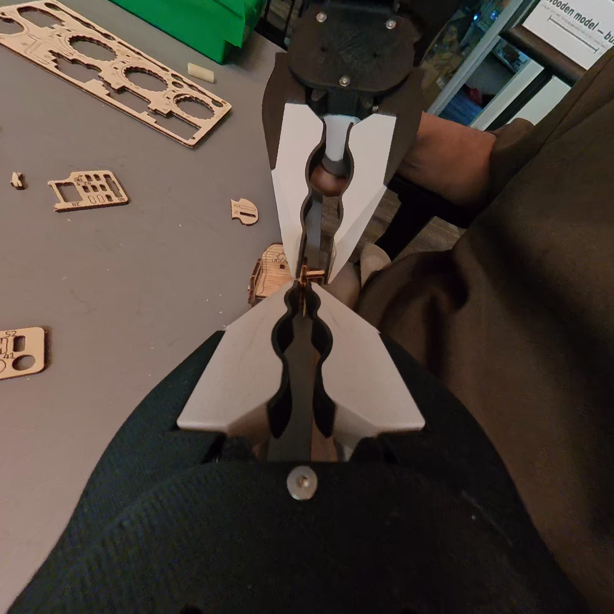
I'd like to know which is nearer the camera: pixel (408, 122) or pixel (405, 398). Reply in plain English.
Pixel (405, 398).
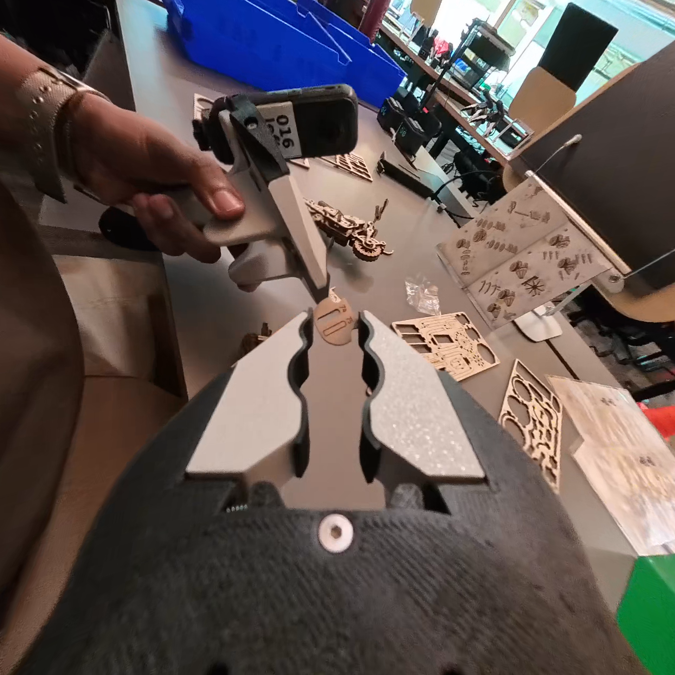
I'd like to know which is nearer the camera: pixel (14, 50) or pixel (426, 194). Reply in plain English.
Pixel (14, 50).
